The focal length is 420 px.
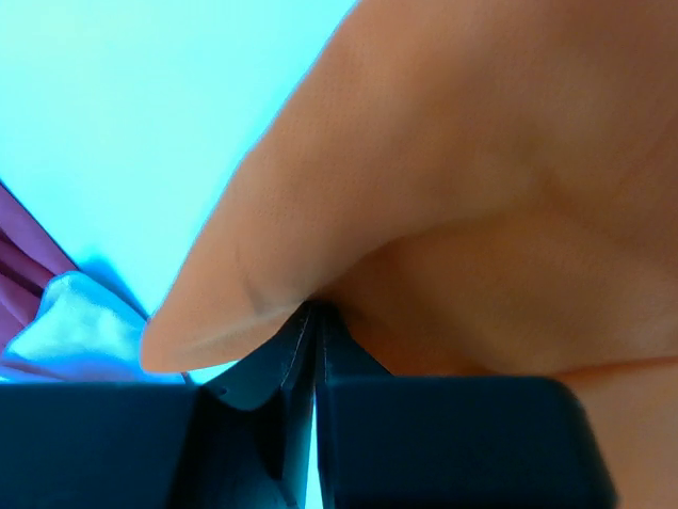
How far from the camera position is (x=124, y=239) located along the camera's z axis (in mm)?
194

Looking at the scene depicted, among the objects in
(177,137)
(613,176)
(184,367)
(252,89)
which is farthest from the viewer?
(184,367)

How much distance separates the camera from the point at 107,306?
0.208 metres

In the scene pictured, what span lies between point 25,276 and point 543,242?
25.6 centimetres

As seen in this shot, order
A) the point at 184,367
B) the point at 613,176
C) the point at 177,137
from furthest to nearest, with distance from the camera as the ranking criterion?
1. the point at 184,367
2. the point at 177,137
3. the point at 613,176

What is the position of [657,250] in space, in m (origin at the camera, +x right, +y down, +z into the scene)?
(0.073, -0.001, 0.096)

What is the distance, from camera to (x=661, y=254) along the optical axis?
96 millimetres

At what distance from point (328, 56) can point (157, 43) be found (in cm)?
6.1

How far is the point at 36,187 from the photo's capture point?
20.8 cm

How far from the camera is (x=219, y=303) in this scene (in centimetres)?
14.4

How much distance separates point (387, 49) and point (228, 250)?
0.076 m

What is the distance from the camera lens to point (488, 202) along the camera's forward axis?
108 mm

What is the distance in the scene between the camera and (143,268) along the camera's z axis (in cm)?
20.0

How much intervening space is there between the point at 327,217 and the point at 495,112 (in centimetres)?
5.1

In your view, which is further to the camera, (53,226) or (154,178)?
(53,226)

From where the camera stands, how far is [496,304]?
117mm

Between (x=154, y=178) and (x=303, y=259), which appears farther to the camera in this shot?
(x=154, y=178)

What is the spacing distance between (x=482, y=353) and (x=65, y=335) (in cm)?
20.5

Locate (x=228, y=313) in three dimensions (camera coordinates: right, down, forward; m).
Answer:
(-0.038, 0.020, 0.144)

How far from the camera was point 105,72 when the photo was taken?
14.5cm

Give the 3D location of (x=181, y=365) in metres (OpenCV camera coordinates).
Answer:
(-0.064, 0.045, 0.167)

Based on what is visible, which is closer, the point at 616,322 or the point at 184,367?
the point at 616,322
